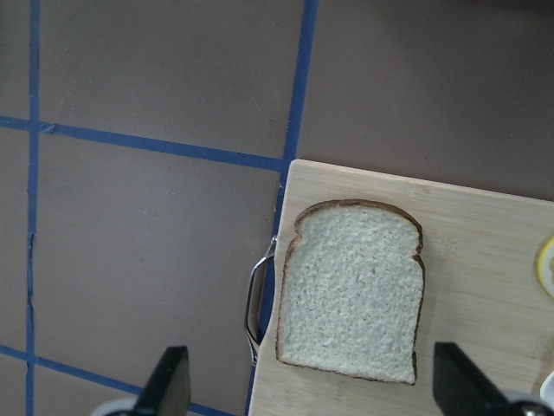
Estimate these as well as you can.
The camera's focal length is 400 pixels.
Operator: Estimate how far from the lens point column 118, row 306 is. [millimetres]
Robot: about 378 mm
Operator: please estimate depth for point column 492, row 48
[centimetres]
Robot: about 27.1 cm
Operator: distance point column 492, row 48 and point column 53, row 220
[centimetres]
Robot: about 39.1 cm
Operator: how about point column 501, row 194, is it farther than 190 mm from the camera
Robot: yes
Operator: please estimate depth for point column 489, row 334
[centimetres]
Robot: about 29.6 cm
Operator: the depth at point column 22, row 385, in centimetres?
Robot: about 42.5 cm
